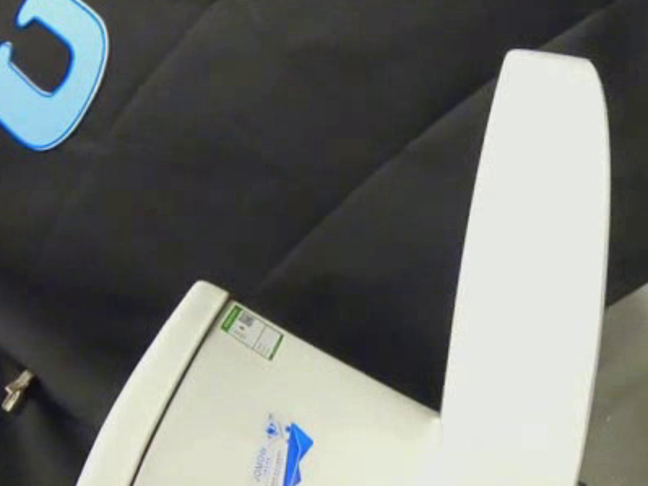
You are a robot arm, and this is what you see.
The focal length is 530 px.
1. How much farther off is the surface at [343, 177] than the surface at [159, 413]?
approx. 0.327 m
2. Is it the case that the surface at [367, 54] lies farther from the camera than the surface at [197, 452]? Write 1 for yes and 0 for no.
1
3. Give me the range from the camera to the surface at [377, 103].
approx. 0.697 m
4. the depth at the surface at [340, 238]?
approx. 0.815 m
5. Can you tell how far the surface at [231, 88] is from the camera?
approx. 0.732 m
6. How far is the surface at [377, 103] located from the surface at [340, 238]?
approx. 0.238 m
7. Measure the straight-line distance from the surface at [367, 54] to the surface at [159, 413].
approx. 0.529 m
